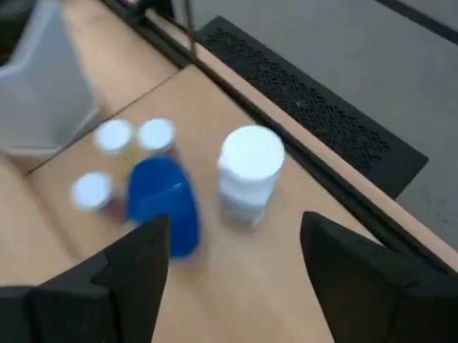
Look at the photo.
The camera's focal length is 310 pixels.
Question: Mirror the photo across its vertical centre line. From the white bottle at pixel (x=251, y=173), which way is the rounded blue bottle at pixel (x=161, y=202) now, right or left? Format: JSON
Answer: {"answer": "right"}

Question: Starting at the white bottle at pixel (x=251, y=173) in the picture, which direction, right or left, leads horizontally to the rounded blue bottle at pixel (x=161, y=202)? Format: JSON
Answer: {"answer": "left"}

